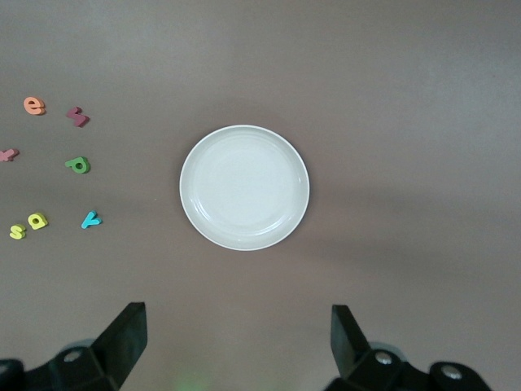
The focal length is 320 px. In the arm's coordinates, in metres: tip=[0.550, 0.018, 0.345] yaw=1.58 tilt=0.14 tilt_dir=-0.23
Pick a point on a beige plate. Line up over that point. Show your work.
Beige plate: at (245, 186)
Going straight down, the gripper lands at: (260, 179)
Offset right in the picture ≈ -0.025 m
Offset up in the picture ≈ -0.011 m
Picture right, in the arm's axes = (cos(yaw), sin(yaw)) = (cos(1.58), sin(1.58)) = (-0.009, 1.000)
Picture up, in the arm's axes = (-sin(yaw), cos(yaw)) = (-1.000, -0.009)
Move = offset right × picture right + offset up × picture up = -0.025 × (-0.009, 1.000) + (-0.011) × (-1.000, -0.009) = (0.011, -0.025) m
New position = tip + move = (0.550, 0.018) + (0.011, -0.025) = (0.561, -0.007) m
Distance to move = √(0.011² + (-0.025)²) = 0.027 m
Lined up before moving (within 0.02 m)? 0.027 ≥ 0.02, so no
